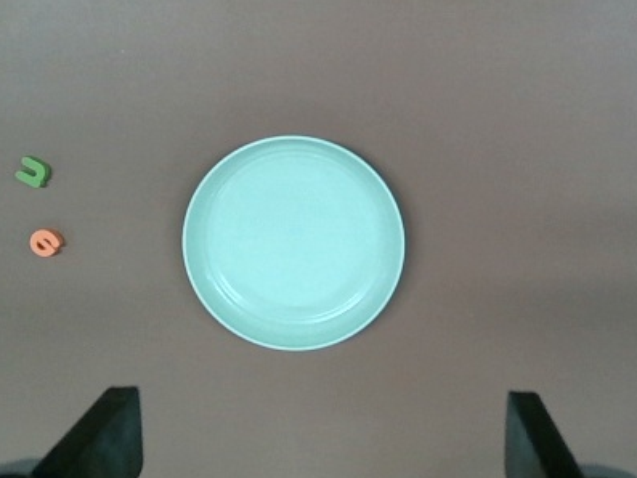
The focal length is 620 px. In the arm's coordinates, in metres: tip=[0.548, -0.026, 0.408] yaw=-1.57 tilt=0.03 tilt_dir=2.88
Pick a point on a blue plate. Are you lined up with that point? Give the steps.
Blue plate: pixel (292, 241)
Spot straight below the gripper: (356, 183)
Offset right in the picture ≈ -0.060 m
Offset up in the picture ≈ -0.055 m
Picture right, in the arm's axes = (cos(yaw), sin(yaw)) = (cos(-1.57), sin(-1.57)) = (0.001, -1.000)
Picture up, in the arm's axes = (-sin(yaw), cos(yaw)) = (1.000, 0.001)
Move = offset right × picture right + offset up × picture up = -0.060 × (0.001, -1.000) + (-0.055) × (1.000, 0.001) = (-0.055, 0.060) m
New position = tip + move = (0.548, -0.026) + (-0.055, 0.060) = (0.493, 0.034) m
Distance to move = √((-0.055)² + 0.060²) = 0.081 m
Lined up (within 0.02 m)? 0.081 ≥ 0.02, so no
